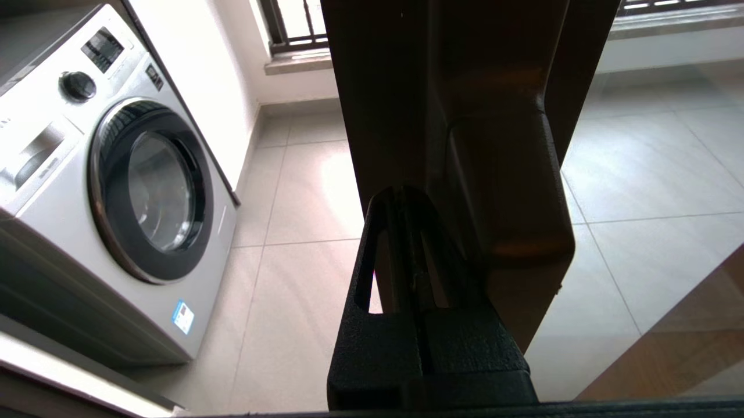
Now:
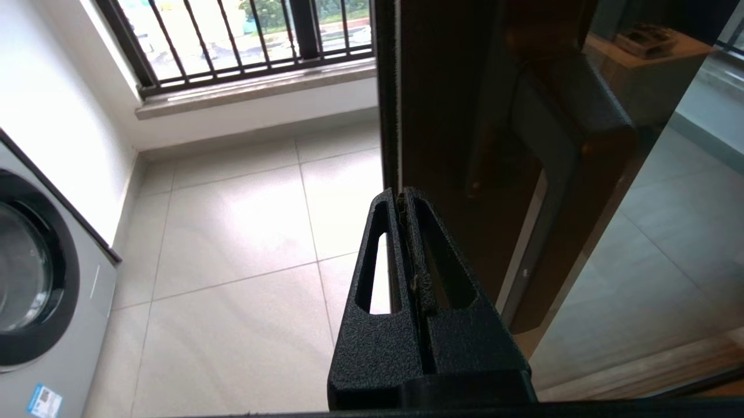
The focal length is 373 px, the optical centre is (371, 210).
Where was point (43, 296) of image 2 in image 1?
[187, 225]
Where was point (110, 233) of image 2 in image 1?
[234, 178]
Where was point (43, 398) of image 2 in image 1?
[182, 312]
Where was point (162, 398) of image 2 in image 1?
[268, 334]
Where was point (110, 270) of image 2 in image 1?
[232, 212]
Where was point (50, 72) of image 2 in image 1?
[204, 24]
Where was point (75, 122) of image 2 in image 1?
[218, 72]
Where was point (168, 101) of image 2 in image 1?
[294, 59]
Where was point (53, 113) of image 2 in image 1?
[203, 62]
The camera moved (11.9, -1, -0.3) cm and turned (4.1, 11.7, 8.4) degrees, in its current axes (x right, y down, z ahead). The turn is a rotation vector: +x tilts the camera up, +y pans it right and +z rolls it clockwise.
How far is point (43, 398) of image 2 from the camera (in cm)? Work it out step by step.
Same point in image 1: (182, 312)
Lens distortion: small
Corrected for the turn = (182, 312) rotated by (-4.1, -11.7, -8.4) degrees = (90, 395)
Disparity in x = 90 − 43 = 47 px
Pixels from centre = 90 − 371 = -281 px
Depth = (focal length × move right − pixels from centre × move ahead) / disparity = (373 × 11.9 − (-281) × (-0.3)) / 47 = (4438.7 − 84.3) / 47 = 4354.4 / 47 = 92.6 cm
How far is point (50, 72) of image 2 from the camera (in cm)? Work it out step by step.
Same point in image 1: (204, 24)
Lens distortion: small
Corrected for the turn = (204, 24) rotated by (-4.1, -11.7, -8.4) degrees = (82, 69)
Disparity in x = 82 − 50 = 32 px
Pixels from centre = 82 − 371 = -289 px
Depth = (focal length × move right − pixels from centre × move ahead) / disparity = (373 × 11.9 − (-289) × (-0.3)) / 32 = (4438.7 − 86.7) / 32 = 4352 / 32 = 136.0 cm
